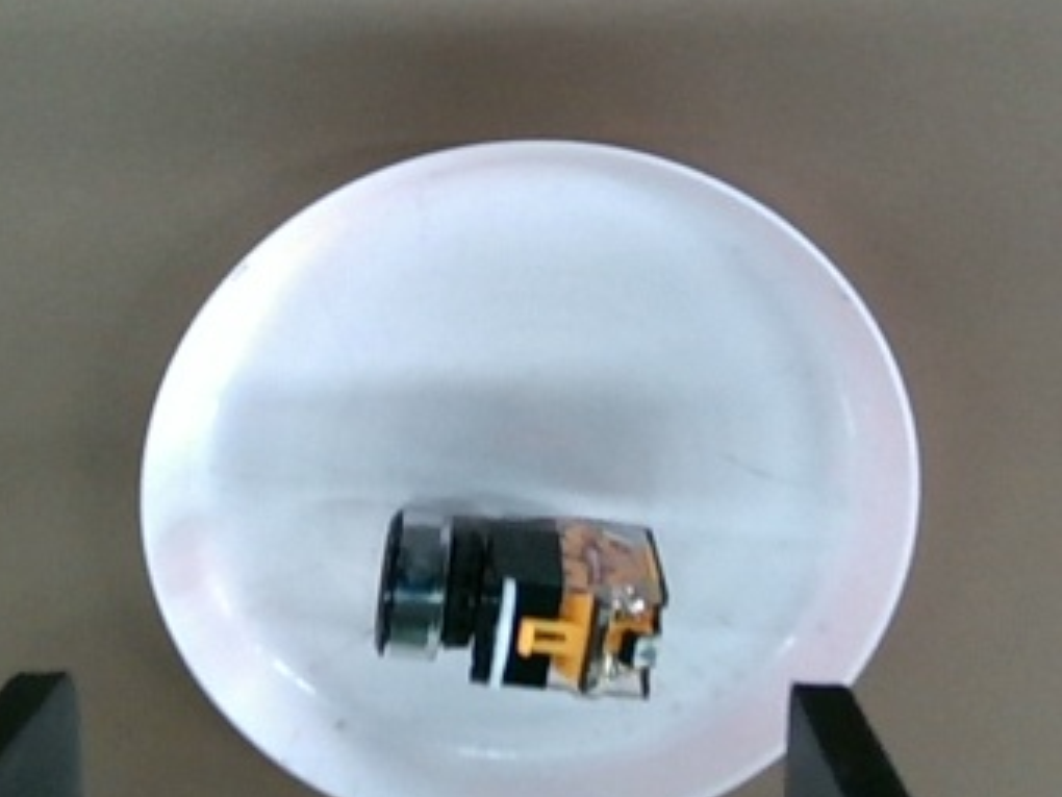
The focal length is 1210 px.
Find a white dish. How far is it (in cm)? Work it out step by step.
Location: (520, 326)
Opposite edges: (142, 490), (916, 490)
Apparent size = 916 - 142 = 774 px
Physical size ≈ 18.4 cm
Depth = focal length · physical size / apparent size = 1210 · 18.4 / 774 = 28.8 cm
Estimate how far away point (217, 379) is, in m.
0.28
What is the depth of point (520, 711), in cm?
32.1
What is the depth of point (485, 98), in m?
0.28
